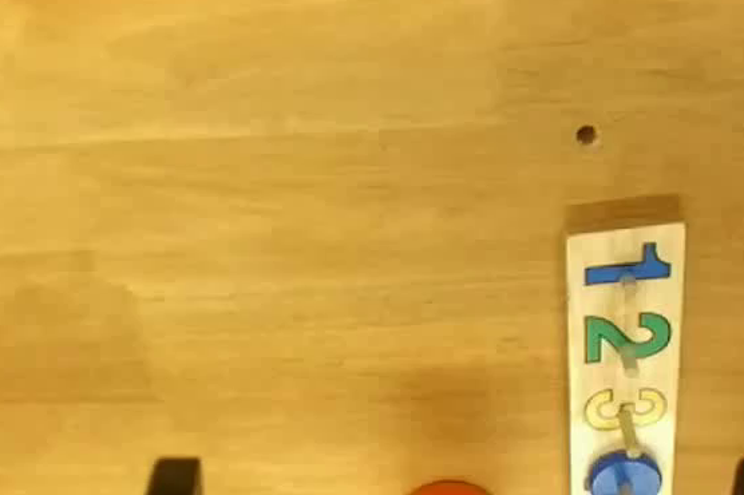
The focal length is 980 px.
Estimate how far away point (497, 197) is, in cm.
46.9
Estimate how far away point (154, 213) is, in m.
0.491
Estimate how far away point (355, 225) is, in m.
0.484
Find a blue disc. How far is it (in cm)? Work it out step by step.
Pixel: (617, 470)
Opposite edges: (588, 480), (661, 480)
Size in the image = 661 - 588 = 73 px
True size ≈ 3.8 cm
Depth = focal length · true size / size in the image = 980 · 3.8 / 73 = 51.0 cm
